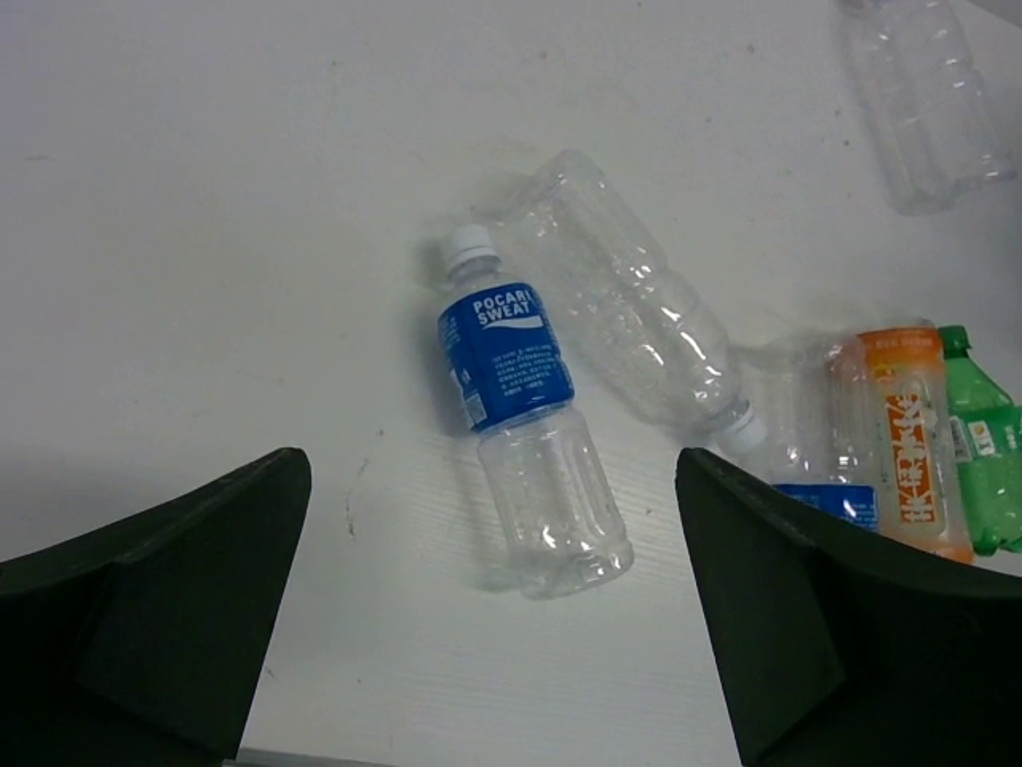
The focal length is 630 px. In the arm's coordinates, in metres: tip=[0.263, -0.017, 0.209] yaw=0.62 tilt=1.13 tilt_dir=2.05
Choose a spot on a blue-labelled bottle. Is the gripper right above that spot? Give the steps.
Blue-labelled bottle: pixel (562, 523)
Where the gripper would land: (396, 503)
Error right in the image ≈ 0.097 m
Error up in the image ≈ -0.010 m
Image right, in the arm's axes = (cos(yaw), sin(yaw)) = (cos(0.62), sin(0.62)) = (0.814, 0.581)
Image up, in the arm's axes = (-sin(yaw), cos(yaw)) = (-0.581, 0.814)
Move = error right · image right + error up · image up = 0.097 · (0.814, 0.581) + (-0.010) · (-0.581, 0.814) = (0.085, 0.048) m
New position = tip + move = (0.263, -0.017) + (0.085, 0.048) = (0.348, 0.031) m
Distance to move = √(0.085² + 0.048²) = 0.098 m
Lined up (within 0.02 m)? 0.098 ≥ 0.02, so no
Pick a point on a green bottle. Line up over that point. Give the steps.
Green bottle: pixel (984, 414)
Where the gripper would land: (396, 503)
Error right in the image ≈ 0.384 m
Error up in the image ≈ 0.060 m
Image right, in the arm's axes = (cos(yaw), sin(yaw)) = (cos(0.62), sin(0.62)) = (0.814, 0.581)
Image up, in the arm's axes = (-sin(yaw), cos(yaw)) = (-0.581, 0.814)
Move = error right · image right + error up · image up = 0.384 · (0.814, 0.581) + 0.060 · (-0.581, 0.814) = (0.278, 0.272) m
New position = tip + move = (0.263, -0.017) + (0.278, 0.272) = (0.541, 0.255) m
Distance to move = √(0.278² + 0.272²) = 0.389 m
Already lined up (within 0.02 m)? 0.389 ≥ 0.02, so no
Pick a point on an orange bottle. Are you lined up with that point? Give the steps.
Orange bottle: pixel (917, 494)
Where the gripper would land: (396, 503)
Error right in the image ≈ 0.314 m
Error up in the image ≈ 0.006 m
Image right, in the arm's axes = (cos(yaw), sin(yaw)) = (cos(0.62), sin(0.62)) = (0.814, 0.581)
Image up, in the arm's axes = (-sin(yaw), cos(yaw)) = (-0.581, 0.814)
Move = error right · image right + error up · image up = 0.314 · (0.814, 0.581) + 0.006 · (-0.581, 0.814) = (0.252, 0.187) m
New position = tip + move = (0.263, -0.017) + (0.252, 0.187) = (0.515, 0.170) m
Distance to move = √(0.252² + 0.187²) = 0.314 m
Lined up (within 0.02 m)? 0.314 ≥ 0.02, so no
